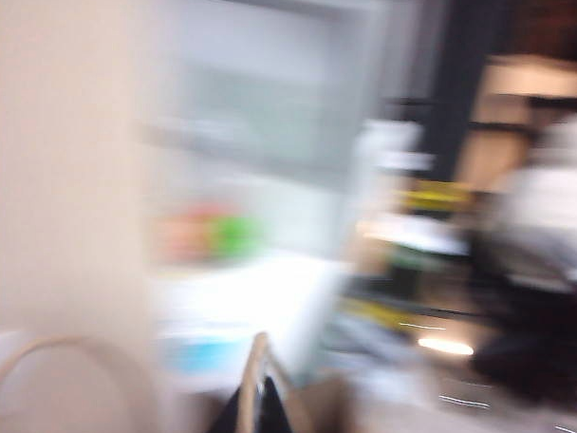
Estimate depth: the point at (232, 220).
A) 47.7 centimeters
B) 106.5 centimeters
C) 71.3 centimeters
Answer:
C
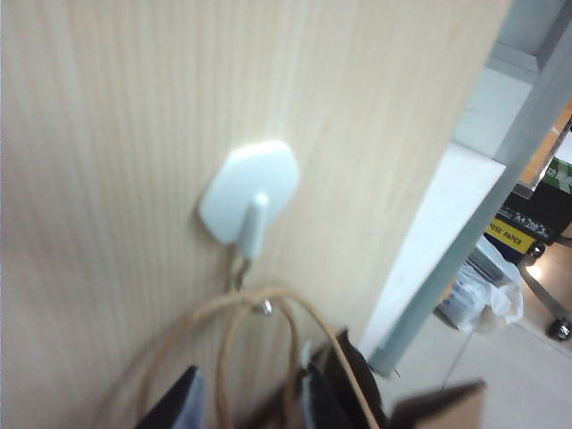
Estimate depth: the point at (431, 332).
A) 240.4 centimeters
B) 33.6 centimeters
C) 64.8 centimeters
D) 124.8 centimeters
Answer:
D
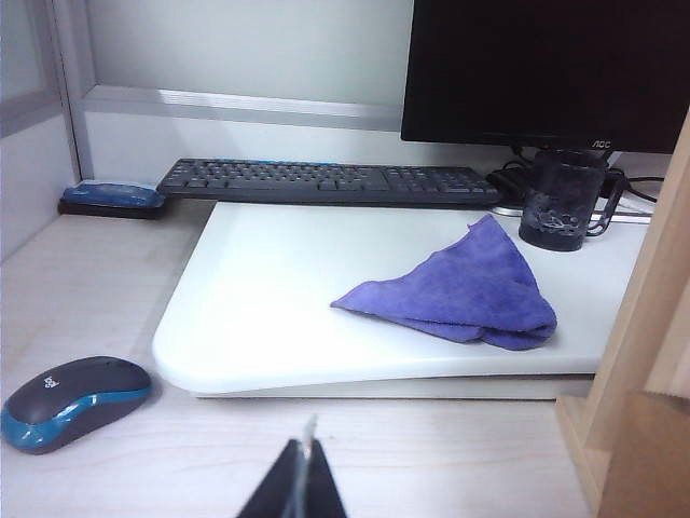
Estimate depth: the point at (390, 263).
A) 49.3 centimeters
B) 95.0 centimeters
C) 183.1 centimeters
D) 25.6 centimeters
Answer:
A
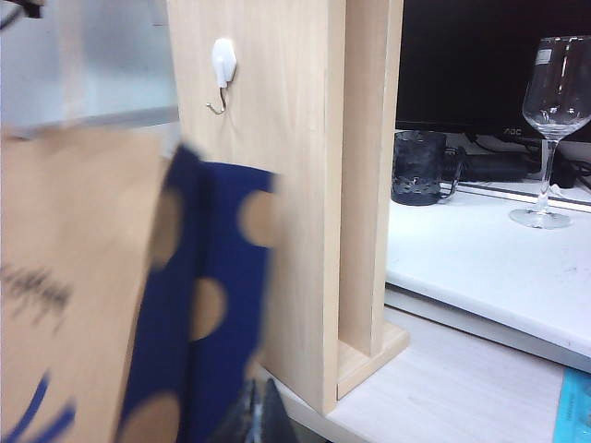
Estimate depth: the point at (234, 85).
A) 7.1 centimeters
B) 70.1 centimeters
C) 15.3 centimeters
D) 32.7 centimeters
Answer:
D
